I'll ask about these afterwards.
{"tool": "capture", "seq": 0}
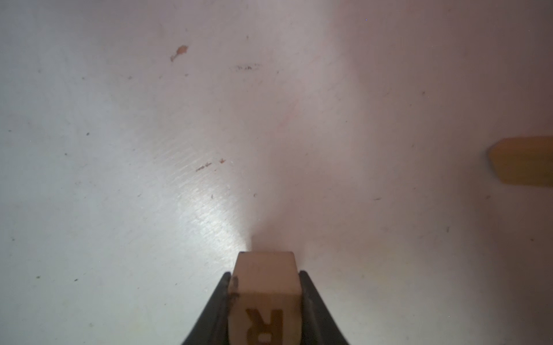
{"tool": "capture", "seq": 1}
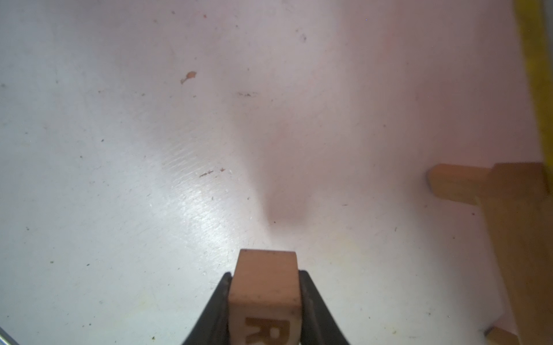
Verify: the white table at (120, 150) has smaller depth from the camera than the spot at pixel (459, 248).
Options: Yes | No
Yes
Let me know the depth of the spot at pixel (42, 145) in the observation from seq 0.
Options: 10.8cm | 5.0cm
10.8cm
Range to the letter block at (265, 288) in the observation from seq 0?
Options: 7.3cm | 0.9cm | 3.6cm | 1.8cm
7.3cm
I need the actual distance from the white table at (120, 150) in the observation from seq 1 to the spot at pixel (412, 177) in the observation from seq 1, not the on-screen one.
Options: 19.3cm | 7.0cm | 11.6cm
19.3cm
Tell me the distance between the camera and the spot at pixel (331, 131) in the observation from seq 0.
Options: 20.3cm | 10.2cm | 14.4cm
10.2cm
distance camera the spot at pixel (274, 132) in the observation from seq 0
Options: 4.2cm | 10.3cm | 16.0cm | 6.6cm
10.3cm
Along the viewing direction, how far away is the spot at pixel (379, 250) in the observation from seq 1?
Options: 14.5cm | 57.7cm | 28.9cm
14.5cm
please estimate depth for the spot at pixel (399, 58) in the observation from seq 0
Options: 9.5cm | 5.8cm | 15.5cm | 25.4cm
9.5cm
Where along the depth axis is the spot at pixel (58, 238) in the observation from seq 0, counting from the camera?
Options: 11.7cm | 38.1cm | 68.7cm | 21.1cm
11.7cm
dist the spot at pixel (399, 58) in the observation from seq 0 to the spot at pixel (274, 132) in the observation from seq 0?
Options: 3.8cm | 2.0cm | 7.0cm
7.0cm
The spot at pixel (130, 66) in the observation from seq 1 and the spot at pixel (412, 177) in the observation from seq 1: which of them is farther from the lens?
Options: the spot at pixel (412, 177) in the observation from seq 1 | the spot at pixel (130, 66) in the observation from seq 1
the spot at pixel (412, 177) in the observation from seq 1
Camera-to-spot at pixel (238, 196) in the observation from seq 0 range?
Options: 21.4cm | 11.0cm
11.0cm
